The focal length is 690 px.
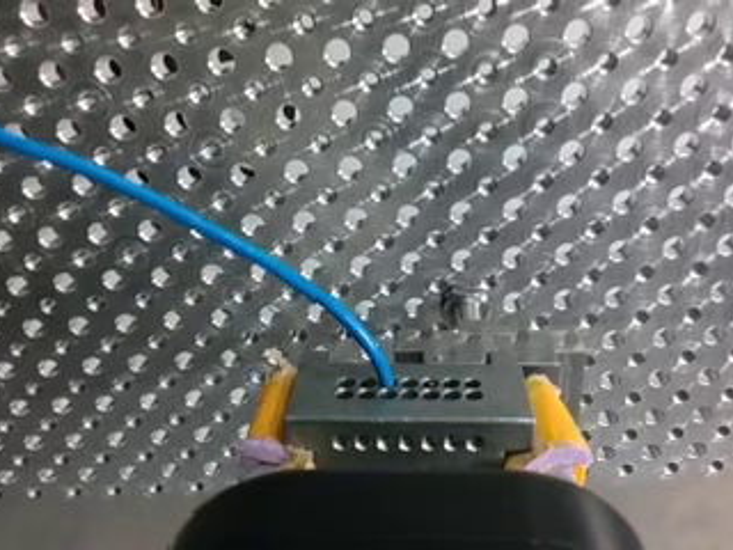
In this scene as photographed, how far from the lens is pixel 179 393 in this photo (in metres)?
0.31

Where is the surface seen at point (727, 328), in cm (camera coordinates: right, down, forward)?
(14.7, 2.2, 27.4)

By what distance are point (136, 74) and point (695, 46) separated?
0.19 meters

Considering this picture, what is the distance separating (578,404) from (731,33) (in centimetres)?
15.6

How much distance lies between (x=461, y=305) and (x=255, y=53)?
119 millimetres

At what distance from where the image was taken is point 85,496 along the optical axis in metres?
0.34

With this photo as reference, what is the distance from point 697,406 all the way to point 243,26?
238 millimetres

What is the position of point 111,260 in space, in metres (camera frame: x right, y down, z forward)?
(-0.101, -0.006, 0.281)

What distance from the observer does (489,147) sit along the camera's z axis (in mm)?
249

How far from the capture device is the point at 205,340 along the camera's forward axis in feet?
0.98

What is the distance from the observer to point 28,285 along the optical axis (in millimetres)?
290

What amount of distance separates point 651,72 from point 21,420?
30.0 centimetres

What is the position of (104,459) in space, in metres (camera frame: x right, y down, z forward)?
(-0.123, 0.087, 0.331)

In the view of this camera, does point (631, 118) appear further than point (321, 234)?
No

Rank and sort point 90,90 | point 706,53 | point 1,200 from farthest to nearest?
point 1,200
point 90,90
point 706,53

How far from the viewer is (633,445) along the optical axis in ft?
0.99

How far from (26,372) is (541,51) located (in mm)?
250

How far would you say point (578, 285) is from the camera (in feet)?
0.89

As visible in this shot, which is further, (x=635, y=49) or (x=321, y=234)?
(x=321, y=234)

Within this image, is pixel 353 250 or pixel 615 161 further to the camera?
pixel 353 250

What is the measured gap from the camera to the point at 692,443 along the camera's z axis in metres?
0.30

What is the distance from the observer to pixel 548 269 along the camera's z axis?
26.9cm

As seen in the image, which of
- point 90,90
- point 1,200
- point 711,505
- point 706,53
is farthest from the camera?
point 711,505
